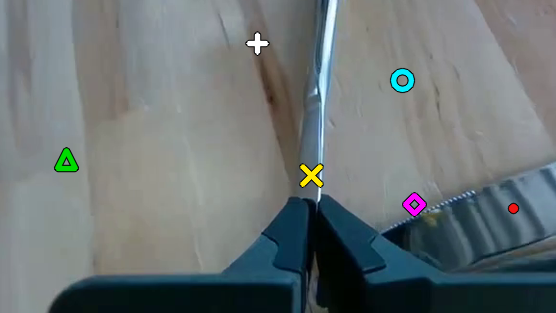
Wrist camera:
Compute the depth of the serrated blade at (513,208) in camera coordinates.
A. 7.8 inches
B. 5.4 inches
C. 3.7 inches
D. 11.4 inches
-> C. 3.7 inches
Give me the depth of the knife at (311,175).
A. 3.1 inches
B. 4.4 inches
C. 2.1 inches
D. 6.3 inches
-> B. 4.4 inches
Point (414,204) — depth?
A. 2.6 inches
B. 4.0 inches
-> B. 4.0 inches
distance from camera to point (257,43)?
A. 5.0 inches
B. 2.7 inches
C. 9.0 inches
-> A. 5.0 inches
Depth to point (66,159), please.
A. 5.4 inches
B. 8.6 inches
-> A. 5.4 inches
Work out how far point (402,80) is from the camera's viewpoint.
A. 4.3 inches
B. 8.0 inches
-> A. 4.3 inches
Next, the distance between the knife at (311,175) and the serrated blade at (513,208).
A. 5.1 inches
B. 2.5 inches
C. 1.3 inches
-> B. 2.5 inches
